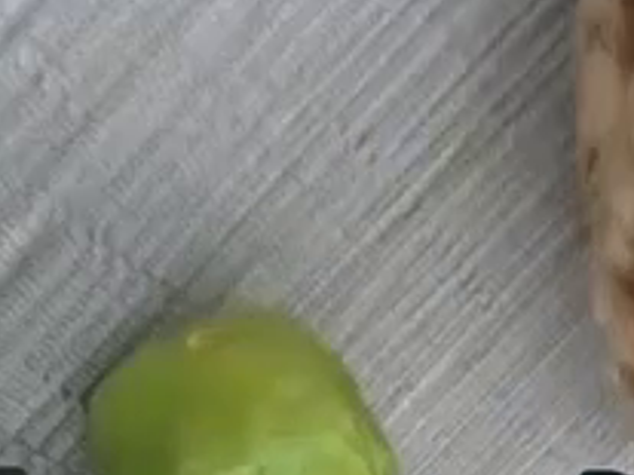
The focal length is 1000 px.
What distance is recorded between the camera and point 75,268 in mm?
132

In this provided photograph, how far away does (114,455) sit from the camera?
123 millimetres

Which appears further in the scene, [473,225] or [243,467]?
[473,225]

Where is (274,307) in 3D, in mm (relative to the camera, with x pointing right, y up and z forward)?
(-7, -11, 152)

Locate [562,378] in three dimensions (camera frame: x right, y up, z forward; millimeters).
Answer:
(47, -27, 194)

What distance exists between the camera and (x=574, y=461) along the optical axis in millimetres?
207

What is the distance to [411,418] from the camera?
6.98 inches

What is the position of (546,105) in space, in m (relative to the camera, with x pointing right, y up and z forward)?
(0.036, 0.020, 0.164)

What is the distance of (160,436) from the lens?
119 mm

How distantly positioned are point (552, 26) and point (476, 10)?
0.016 meters

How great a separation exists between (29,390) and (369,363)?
5.8 centimetres

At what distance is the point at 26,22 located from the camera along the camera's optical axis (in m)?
0.117

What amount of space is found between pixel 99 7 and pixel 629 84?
0.067m

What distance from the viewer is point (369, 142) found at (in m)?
0.149

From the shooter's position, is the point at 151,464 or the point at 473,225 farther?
the point at 473,225

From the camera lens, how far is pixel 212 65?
0.431 feet

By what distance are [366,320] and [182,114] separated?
1.95 inches

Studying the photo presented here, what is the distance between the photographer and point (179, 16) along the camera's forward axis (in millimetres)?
126

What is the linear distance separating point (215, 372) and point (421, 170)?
0.166 feet

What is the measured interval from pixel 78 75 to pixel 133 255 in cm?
2.6
